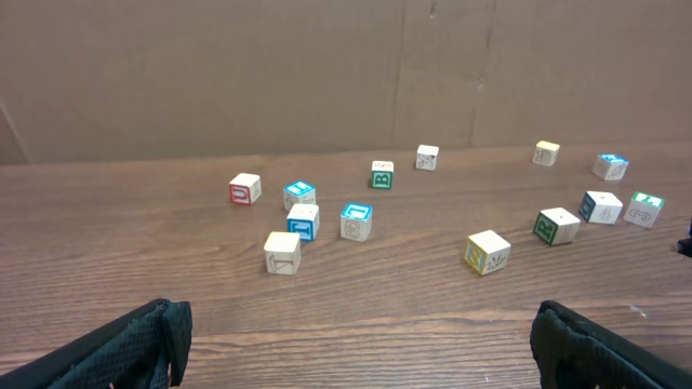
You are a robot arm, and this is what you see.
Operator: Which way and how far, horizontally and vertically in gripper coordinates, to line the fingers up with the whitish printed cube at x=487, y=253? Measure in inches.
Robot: 5.4 right, 5.1 down
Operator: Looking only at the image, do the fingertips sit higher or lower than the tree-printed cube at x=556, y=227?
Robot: Lower
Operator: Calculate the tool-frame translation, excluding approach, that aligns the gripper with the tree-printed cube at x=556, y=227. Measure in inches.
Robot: 9.1 right, 5.1 down
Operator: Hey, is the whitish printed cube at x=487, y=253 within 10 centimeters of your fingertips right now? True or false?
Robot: False
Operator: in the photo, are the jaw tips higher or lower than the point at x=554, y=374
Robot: Higher
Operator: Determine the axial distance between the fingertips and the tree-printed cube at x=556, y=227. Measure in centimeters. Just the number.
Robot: 26.2
